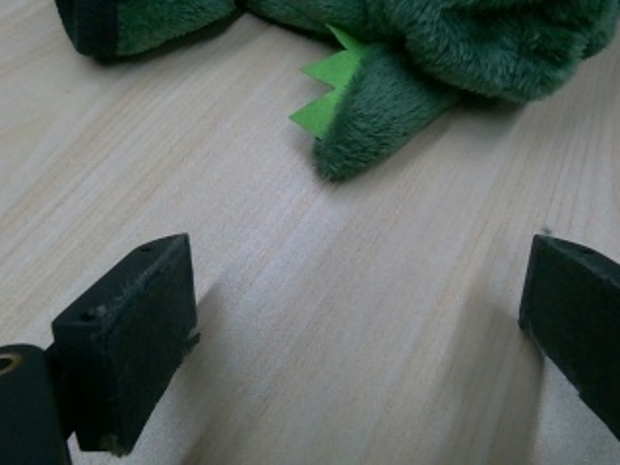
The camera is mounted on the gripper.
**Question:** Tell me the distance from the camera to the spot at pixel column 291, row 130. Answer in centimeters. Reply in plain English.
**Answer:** The camera is 13.2 centimeters from the spot at pixel column 291, row 130.

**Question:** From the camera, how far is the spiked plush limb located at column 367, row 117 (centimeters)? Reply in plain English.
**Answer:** 11.5 centimeters, roughly.

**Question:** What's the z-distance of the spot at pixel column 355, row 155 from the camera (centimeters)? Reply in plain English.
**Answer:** Its depth is about 11.5 centimeters.

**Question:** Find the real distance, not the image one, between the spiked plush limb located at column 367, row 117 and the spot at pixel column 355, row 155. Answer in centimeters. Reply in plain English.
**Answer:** Best guess: 1.1 centimeters.

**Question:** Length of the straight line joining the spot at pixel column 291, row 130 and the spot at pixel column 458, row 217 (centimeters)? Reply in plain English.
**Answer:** Around 5.7 centimeters, point to point.

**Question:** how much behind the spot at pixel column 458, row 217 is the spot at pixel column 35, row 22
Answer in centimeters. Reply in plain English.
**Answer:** About 4.4 centimeters.

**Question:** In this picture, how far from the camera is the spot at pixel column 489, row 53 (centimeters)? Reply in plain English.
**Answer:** About 11.1 centimeters.

